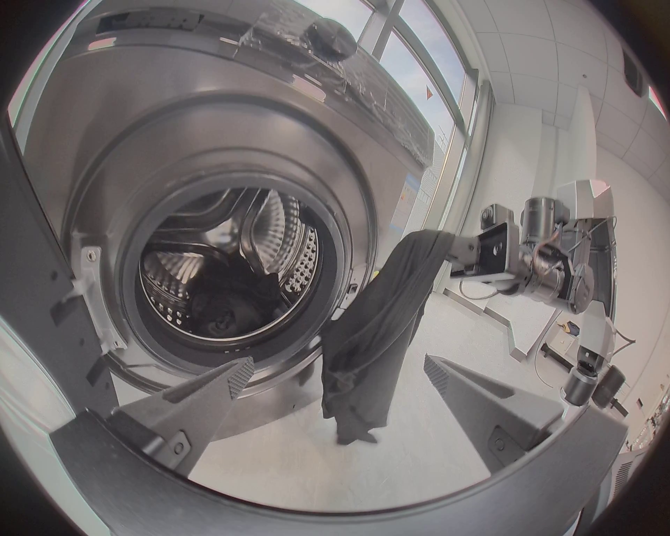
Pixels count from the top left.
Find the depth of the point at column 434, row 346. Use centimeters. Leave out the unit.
102.1
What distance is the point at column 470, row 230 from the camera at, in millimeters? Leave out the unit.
1883
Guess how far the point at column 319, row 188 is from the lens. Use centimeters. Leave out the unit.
21.0
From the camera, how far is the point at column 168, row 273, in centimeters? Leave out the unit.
35.8
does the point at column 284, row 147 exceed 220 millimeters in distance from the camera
no
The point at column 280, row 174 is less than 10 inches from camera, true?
yes
